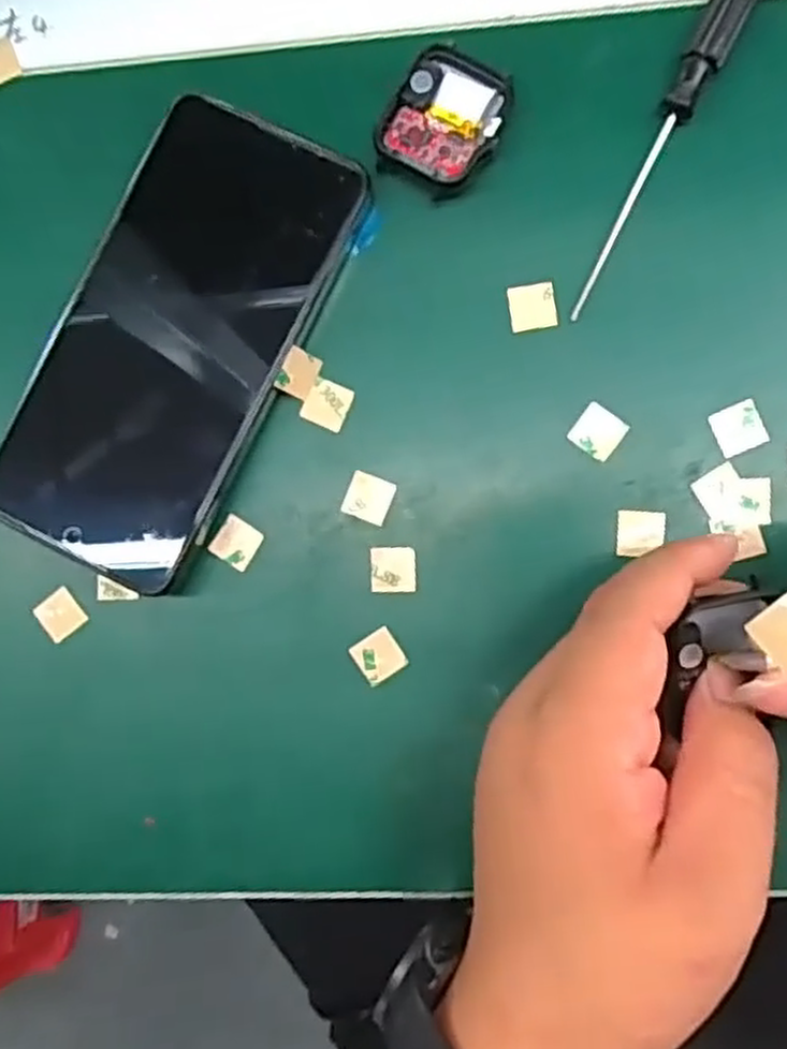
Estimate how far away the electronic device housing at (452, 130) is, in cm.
28.4
